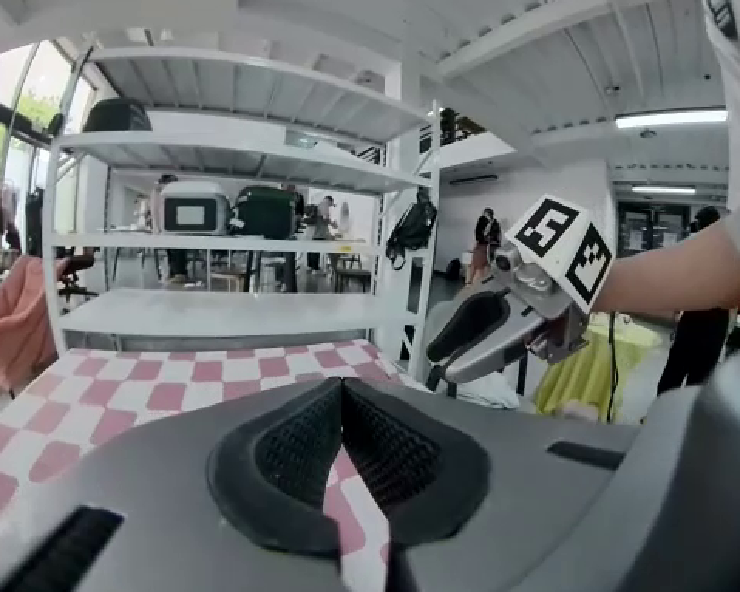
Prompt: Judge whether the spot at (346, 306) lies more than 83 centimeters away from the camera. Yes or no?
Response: Yes

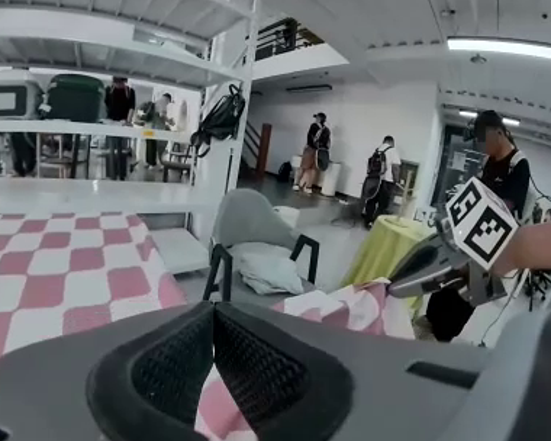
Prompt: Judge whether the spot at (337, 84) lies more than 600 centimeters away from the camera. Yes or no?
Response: No

